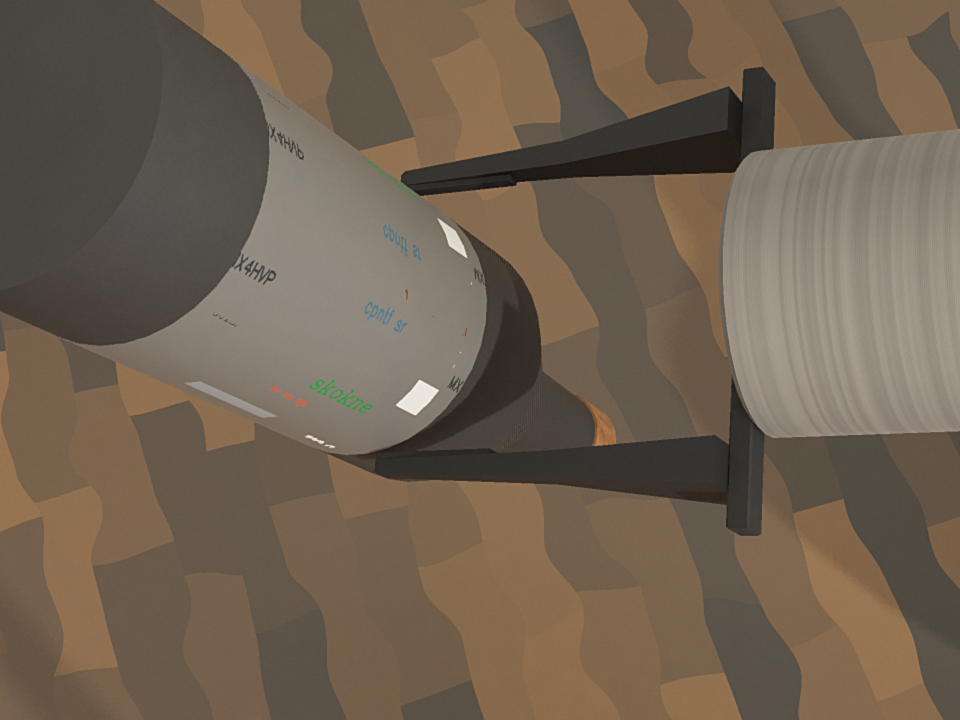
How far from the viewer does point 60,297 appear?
37.9 cm

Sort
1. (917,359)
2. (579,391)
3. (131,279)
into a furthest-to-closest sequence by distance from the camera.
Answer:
(579,391)
(917,359)
(131,279)

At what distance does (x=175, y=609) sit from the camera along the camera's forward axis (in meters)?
0.715

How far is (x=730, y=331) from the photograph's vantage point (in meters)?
0.428

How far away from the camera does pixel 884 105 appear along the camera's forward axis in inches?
33.12

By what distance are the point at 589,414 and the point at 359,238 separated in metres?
0.201

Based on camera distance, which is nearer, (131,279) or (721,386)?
(131,279)

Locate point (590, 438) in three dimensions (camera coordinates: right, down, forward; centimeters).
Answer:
(3.8, 2.7, 61.7)

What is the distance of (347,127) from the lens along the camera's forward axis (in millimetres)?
835

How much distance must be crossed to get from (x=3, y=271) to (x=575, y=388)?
41.7 cm

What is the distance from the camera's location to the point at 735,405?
45.1 centimetres

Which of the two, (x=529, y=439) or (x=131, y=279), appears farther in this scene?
(x=529, y=439)

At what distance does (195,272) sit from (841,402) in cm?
15.4

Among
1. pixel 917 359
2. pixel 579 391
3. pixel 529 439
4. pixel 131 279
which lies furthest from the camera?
pixel 579 391

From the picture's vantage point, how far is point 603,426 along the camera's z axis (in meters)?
0.626

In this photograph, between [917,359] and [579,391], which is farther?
[579,391]

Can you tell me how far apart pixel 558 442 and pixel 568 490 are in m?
0.146

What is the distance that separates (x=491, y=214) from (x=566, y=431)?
231 millimetres

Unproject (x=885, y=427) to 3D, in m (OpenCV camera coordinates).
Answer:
(0.097, 0.016, 0.436)

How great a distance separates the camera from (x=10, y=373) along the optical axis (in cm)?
77.0

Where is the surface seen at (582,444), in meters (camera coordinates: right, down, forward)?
(0.035, 0.029, 0.613)

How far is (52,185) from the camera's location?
14.72 inches

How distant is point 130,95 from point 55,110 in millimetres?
19
